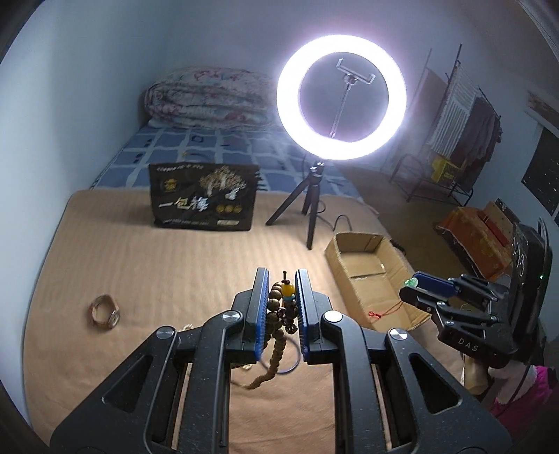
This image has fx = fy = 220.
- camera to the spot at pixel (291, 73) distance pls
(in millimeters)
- 304 mm
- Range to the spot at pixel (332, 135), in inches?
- 15.7 in
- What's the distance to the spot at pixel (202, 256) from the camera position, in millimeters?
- 421 mm
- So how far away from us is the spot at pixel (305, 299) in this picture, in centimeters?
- 8.9 cm
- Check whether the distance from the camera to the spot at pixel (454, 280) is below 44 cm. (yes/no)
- yes
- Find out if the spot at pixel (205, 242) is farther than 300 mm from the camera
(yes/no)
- yes
